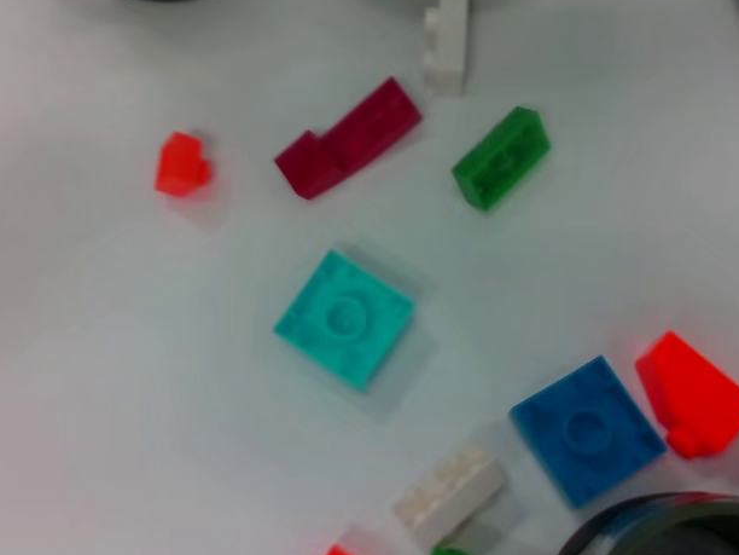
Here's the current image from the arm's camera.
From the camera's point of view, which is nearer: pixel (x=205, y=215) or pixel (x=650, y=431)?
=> Pixel (x=650, y=431) is nearer.
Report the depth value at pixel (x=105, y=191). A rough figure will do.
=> Estimated at 247 mm.
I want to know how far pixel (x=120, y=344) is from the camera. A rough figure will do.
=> 232 mm from the camera.
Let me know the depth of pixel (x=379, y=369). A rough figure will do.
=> 226 mm or so.
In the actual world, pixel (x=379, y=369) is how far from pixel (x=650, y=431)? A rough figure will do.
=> Roughly 80 mm in a straight line.
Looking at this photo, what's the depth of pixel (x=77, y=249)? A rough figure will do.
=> It's 242 mm away.
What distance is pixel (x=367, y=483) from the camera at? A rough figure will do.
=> About 216 mm.
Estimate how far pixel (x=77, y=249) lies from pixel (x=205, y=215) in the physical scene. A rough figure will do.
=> Roughly 43 mm.
